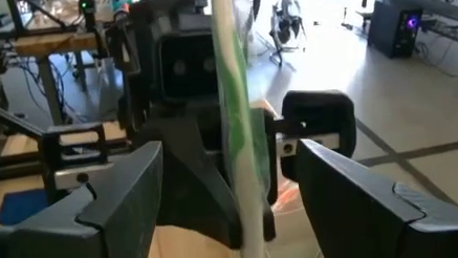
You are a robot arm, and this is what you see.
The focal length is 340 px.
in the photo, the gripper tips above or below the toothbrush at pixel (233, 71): Below.
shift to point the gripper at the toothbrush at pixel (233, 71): Left 0.0 cm and up 2.1 cm.
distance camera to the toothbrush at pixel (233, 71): 12.4 cm.
